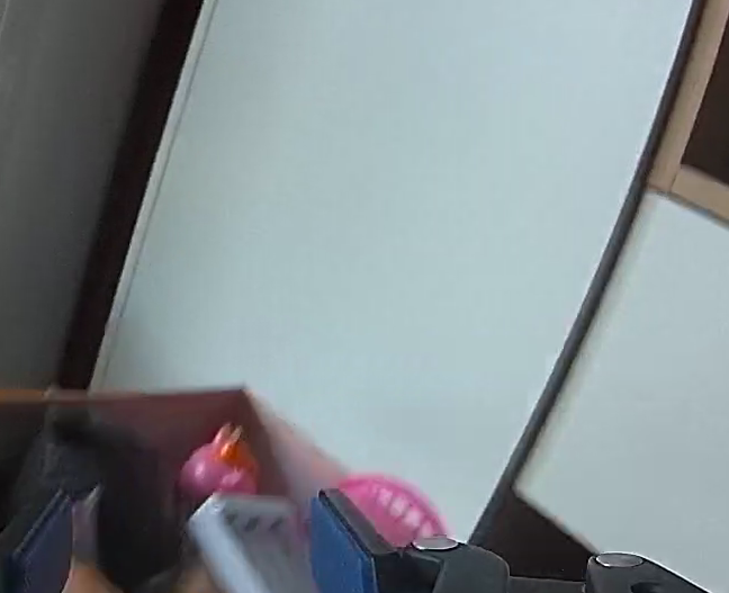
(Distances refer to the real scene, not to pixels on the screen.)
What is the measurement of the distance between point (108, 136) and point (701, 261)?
2.550 feet

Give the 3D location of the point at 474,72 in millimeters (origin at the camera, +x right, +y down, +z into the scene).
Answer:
(75, -144, 537)

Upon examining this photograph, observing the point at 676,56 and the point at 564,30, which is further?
the point at 564,30

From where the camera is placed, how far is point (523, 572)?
20.19 inches

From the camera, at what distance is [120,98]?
99.8 centimetres

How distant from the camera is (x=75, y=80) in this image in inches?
36.39

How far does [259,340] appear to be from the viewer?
67.2 cm

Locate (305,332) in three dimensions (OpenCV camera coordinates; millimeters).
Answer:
(-44, 27, 637)

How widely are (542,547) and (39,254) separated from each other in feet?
2.390

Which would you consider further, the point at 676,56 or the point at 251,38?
the point at 251,38

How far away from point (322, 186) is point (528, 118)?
0.182m

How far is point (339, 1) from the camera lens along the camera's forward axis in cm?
61.8

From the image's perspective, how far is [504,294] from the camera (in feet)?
1.708

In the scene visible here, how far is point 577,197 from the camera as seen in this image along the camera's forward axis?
0.487 metres

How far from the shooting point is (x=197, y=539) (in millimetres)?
311

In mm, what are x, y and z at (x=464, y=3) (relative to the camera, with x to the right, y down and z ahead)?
(72, -193, 542)

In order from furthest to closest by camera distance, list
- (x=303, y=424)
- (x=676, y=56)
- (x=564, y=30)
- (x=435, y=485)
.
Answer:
(x=303, y=424) → (x=435, y=485) → (x=564, y=30) → (x=676, y=56)

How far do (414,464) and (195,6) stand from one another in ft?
2.249

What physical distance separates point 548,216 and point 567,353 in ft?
0.267

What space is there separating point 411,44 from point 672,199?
218mm

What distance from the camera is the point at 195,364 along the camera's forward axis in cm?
72.9

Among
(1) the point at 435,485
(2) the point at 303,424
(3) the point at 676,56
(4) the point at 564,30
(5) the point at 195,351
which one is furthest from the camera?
(5) the point at 195,351

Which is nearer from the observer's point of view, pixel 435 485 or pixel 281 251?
pixel 435 485
